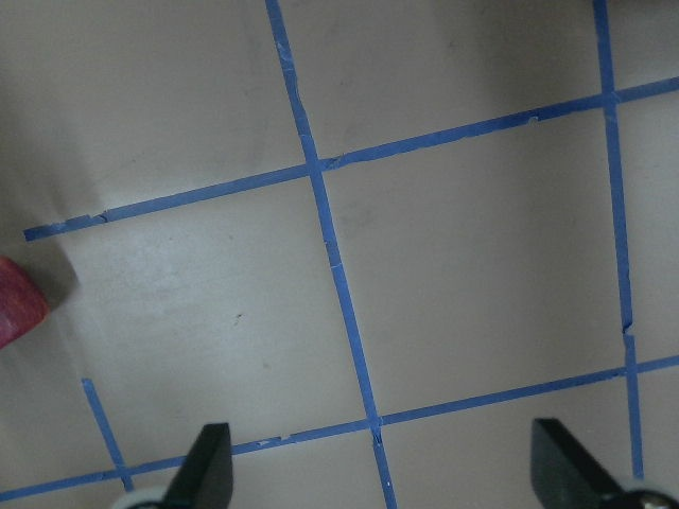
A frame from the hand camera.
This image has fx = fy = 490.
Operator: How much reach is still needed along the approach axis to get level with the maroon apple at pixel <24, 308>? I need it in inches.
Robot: about 9.0 inches
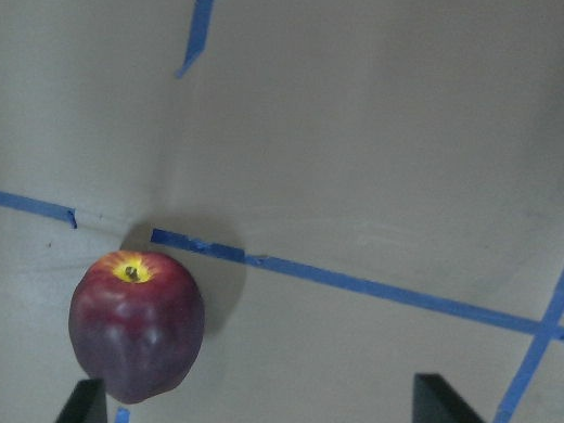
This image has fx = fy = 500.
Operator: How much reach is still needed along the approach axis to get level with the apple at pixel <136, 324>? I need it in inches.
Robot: about 4.1 inches
